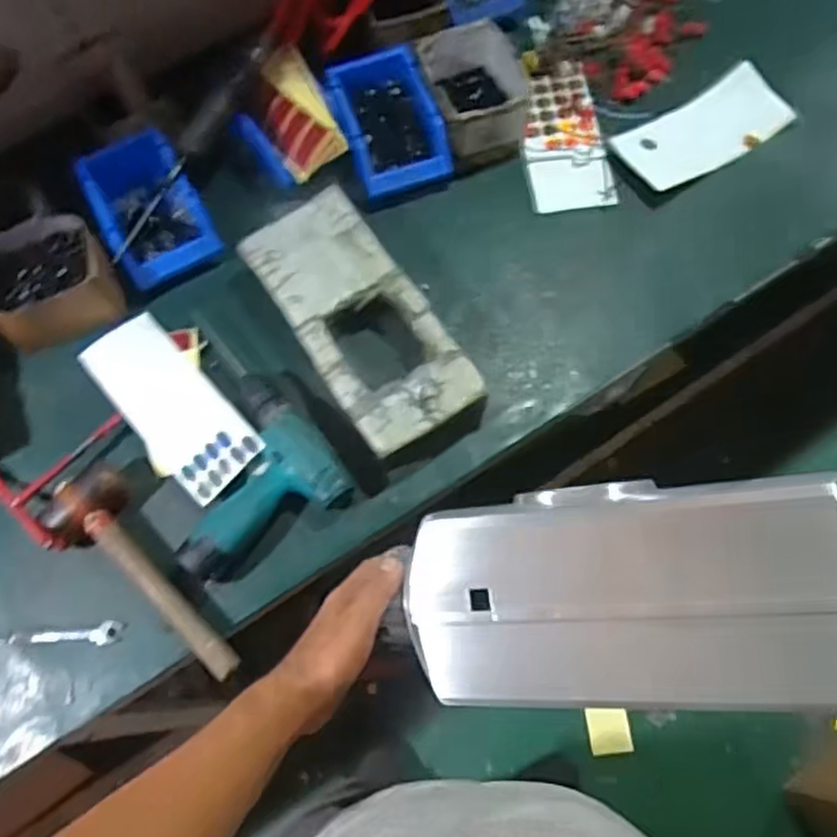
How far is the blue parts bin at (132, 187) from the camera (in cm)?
88.5
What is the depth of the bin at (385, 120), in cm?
92.8
